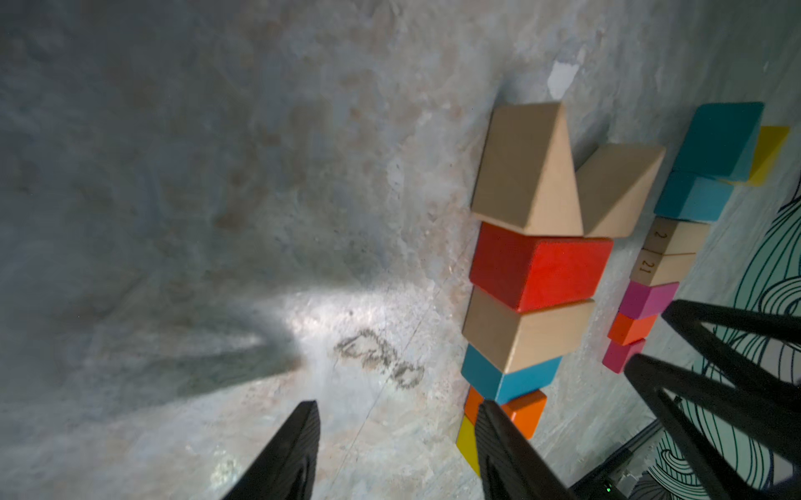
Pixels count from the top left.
The straight-line distance between the gripper tips and the orange cube @ 524,408 is 8.8 centimetres.
To be in line with the pink cube @ 646,301, the fingertips should slide 20.2 centimetres to the right.
The distance from the camera to the pink cube @ 646,301 is 22.4 centimetres.
